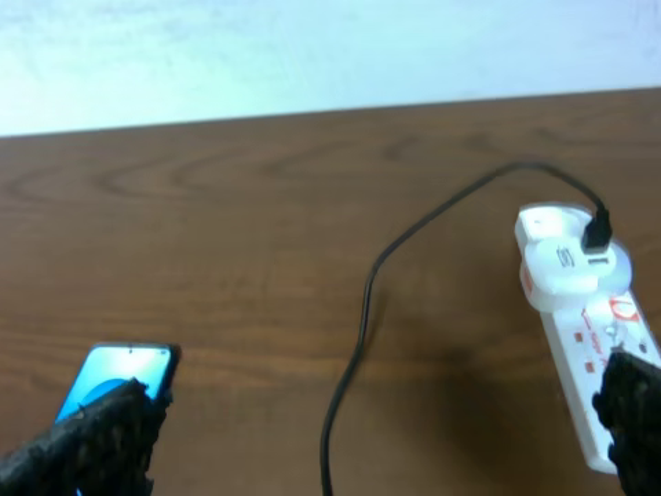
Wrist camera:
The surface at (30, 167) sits 56.2cm from the camera.
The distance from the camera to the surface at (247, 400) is 33.2cm.
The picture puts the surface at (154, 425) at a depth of 9.9cm.
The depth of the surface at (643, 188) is 40.7cm.
